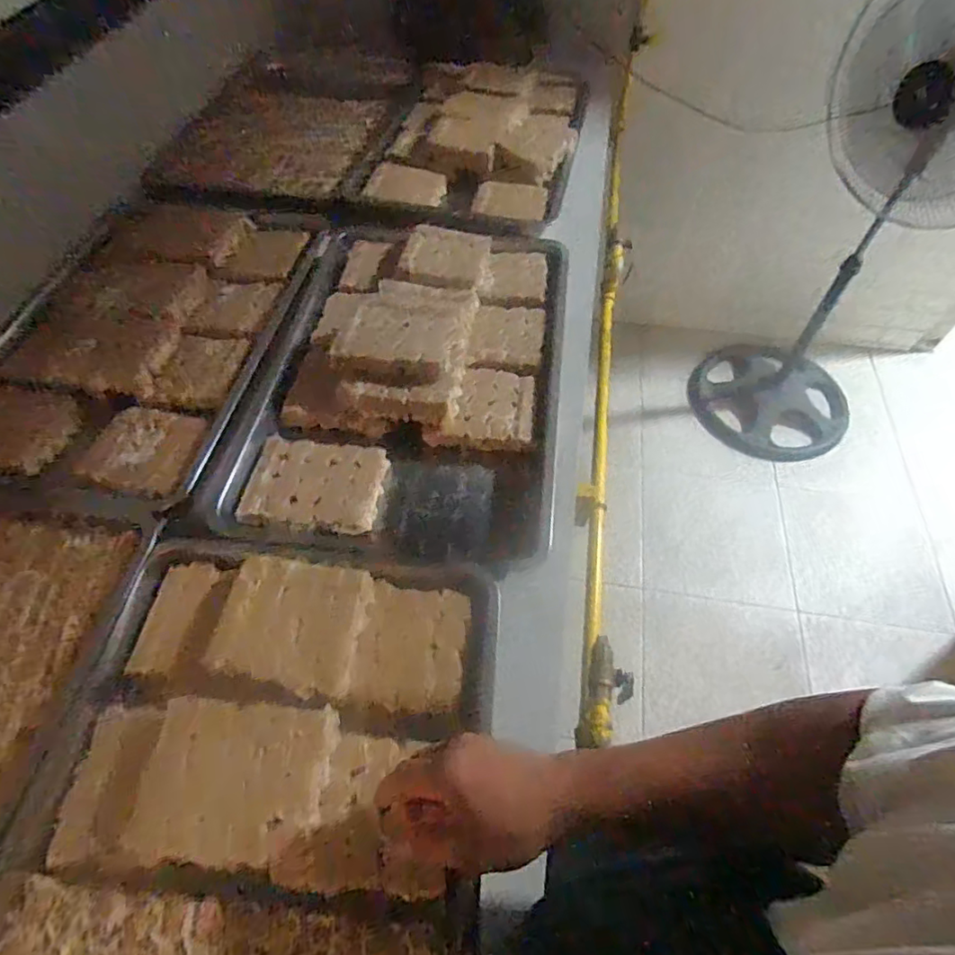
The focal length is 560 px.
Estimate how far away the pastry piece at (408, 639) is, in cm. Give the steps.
Endpoints: (419, 589), (401, 715)
Actual span: about 13.0 cm
Span in the image = sqrt((419 - 401)^2 + (715 - 589)^2) = 127 px
Distance from the camera = focal length * actual span / span in the image = 560 * 13.0 / 127 = 57.3 cm
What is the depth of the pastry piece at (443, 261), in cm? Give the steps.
Endpoints: (401, 250), (487, 267)
Actual span: about 13.4 cm
Span in the image = sqrt((487 - 401)^2 + (267 - 250)^2) = 88 px
Distance from the camera = focal length * actual span / span in the image = 560 * 13.4 / 88 = 85.3 cm
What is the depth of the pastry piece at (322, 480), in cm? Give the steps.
Endpoints: (249, 480), (383, 496)
Actual span: about 16.4 cm
Span in the image = sqrt((383 - 249)^2 + (496 - 480)^2) = 135 px
Distance from the camera = focal length * actual span / span in the image = 560 * 16.4 / 135 = 68.0 cm
